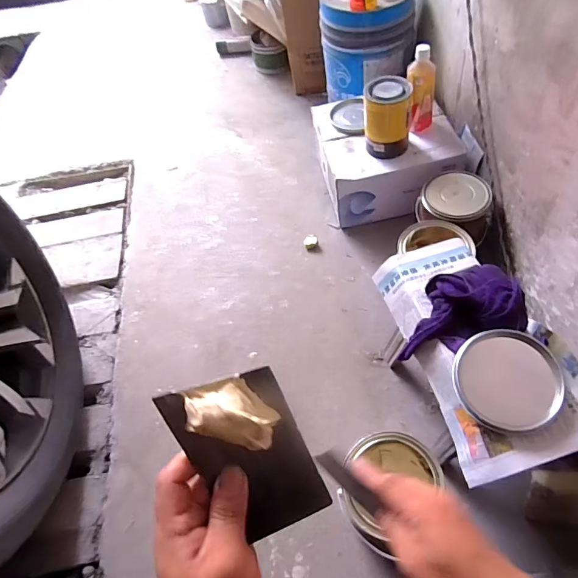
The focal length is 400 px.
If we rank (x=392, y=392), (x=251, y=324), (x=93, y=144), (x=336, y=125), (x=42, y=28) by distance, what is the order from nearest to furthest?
1. (x=392, y=392)
2. (x=251, y=324)
3. (x=336, y=125)
4. (x=93, y=144)
5. (x=42, y=28)

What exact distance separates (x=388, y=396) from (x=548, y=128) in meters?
0.59

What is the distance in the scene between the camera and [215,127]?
61.61 inches

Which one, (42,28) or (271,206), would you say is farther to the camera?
(42,28)

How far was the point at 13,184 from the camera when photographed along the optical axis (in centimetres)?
147.9

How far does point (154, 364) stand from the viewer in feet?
3.17

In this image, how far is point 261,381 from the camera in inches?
10.37

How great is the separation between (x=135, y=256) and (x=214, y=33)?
134.5 cm

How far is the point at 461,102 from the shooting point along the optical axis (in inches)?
40.87

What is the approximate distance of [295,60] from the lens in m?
1.50

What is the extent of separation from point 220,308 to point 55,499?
51.5 cm

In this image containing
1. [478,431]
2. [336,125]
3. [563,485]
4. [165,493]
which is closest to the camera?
[165,493]

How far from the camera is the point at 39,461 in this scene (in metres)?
0.76

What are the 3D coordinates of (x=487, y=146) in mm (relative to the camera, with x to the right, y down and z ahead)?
(468, -330, 921)

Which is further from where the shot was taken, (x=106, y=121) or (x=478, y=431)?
(x=106, y=121)

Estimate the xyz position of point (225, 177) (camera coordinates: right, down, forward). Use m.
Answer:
(-0.193, -0.346, 1.330)

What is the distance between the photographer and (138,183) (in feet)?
4.55

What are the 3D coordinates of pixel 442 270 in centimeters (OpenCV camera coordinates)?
(26.9, -3.0, 67.2)

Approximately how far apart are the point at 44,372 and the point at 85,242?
1.601 ft

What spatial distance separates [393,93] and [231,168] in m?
0.60

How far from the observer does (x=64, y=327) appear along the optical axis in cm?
96.8

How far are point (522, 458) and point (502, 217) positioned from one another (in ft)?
1.95
